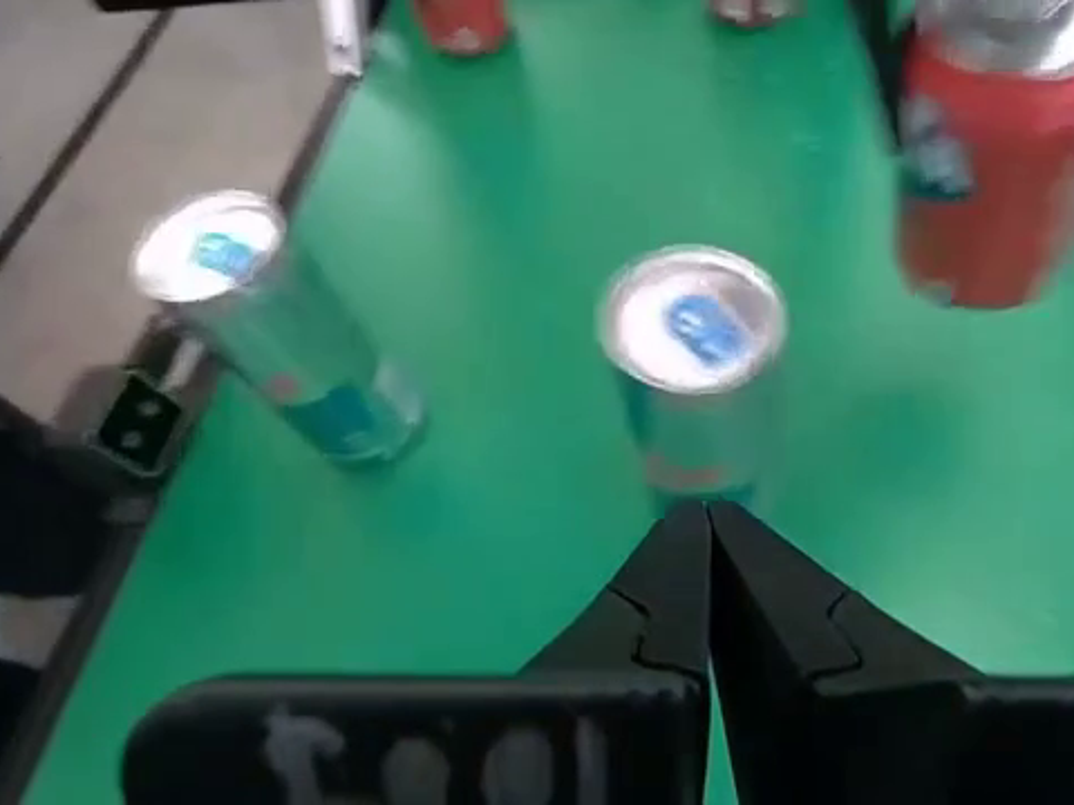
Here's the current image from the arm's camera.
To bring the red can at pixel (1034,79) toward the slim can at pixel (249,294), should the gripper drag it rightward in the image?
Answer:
no
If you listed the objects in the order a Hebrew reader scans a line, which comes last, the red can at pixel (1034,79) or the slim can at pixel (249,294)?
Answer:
the slim can
